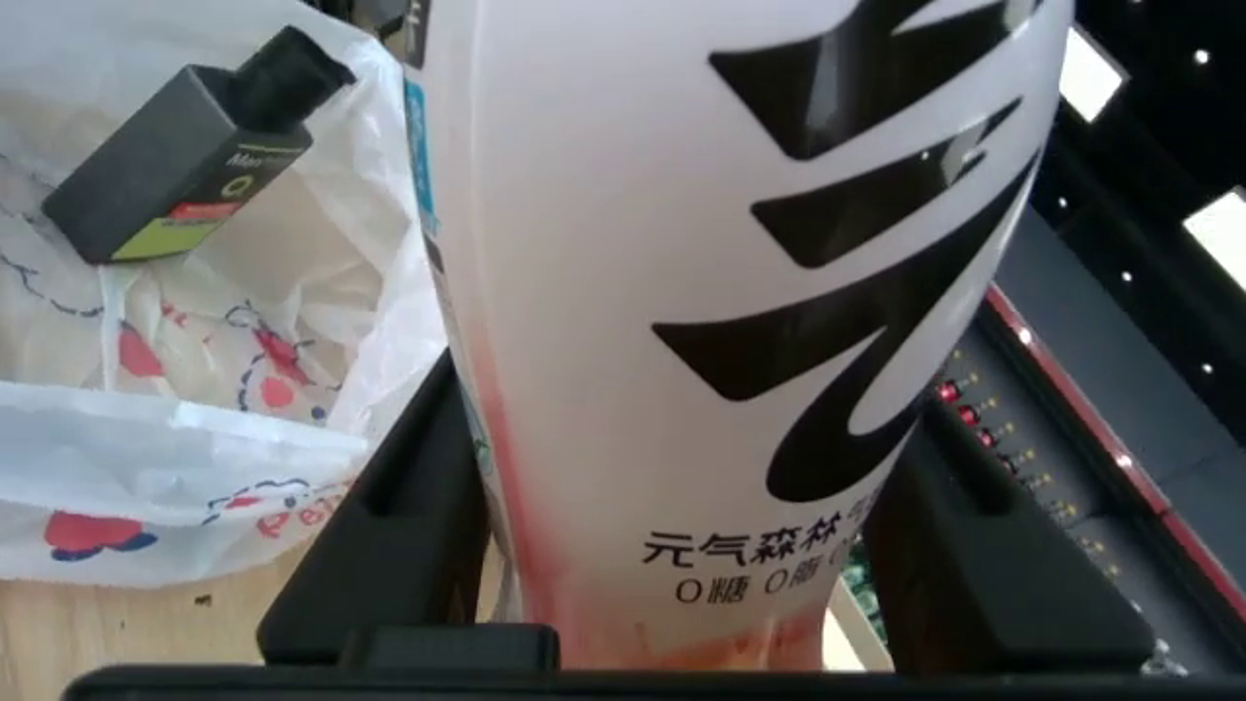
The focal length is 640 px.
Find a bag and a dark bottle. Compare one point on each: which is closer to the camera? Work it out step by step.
Bag: at (215, 368), depth ≈ 32.0 cm
Dark bottle: at (215, 137), depth ≈ 27.3 cm
Comparison: 27.3 < 32.0
Closer: dark bottle
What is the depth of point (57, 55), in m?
0.293
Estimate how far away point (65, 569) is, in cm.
19.7
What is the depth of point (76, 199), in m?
0.285
